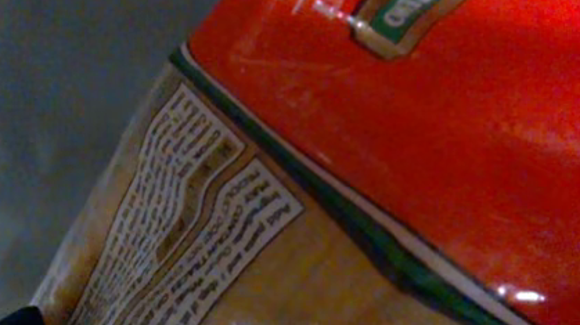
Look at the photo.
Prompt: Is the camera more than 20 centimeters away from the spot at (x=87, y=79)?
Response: No

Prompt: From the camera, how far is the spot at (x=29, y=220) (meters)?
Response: Around 0.114 meters

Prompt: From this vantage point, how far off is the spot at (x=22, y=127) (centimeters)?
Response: Around 10.9 centimeters

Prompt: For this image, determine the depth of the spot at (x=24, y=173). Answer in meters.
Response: Around 0.111 meters

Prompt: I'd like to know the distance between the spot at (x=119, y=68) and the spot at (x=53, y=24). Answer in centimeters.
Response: Around 2.0 centimeters

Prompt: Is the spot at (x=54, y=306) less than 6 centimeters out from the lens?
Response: No

